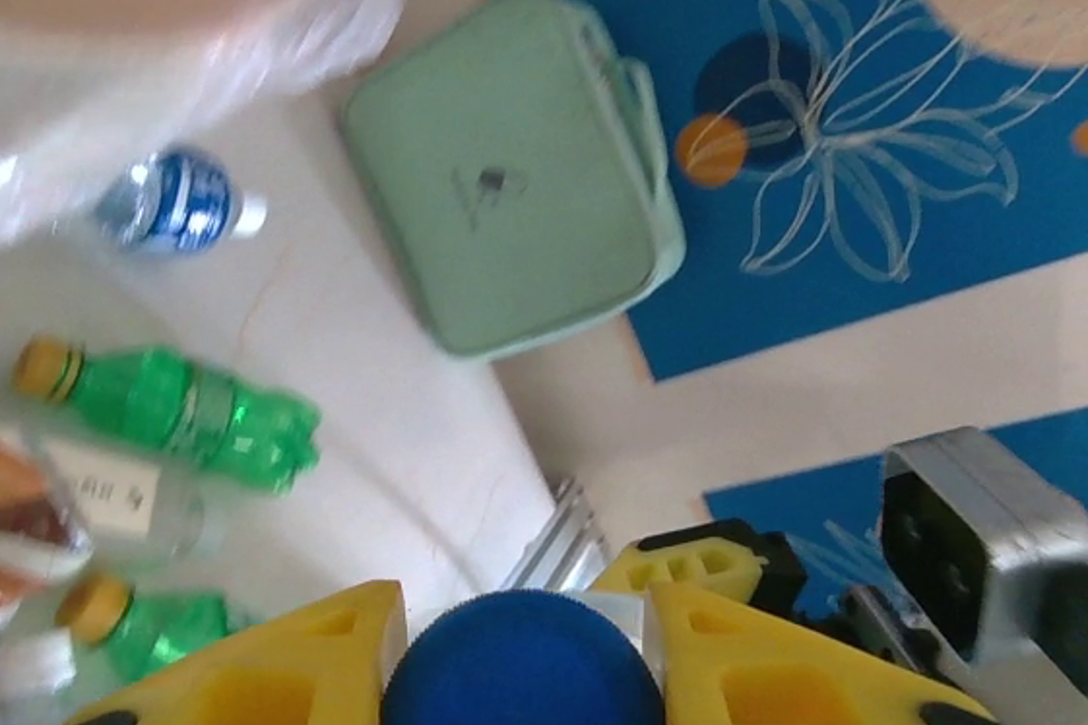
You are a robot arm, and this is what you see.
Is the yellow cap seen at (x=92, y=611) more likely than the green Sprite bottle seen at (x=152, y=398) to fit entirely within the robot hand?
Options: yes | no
yes
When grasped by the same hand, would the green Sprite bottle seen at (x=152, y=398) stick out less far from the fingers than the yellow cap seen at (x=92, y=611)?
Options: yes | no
no
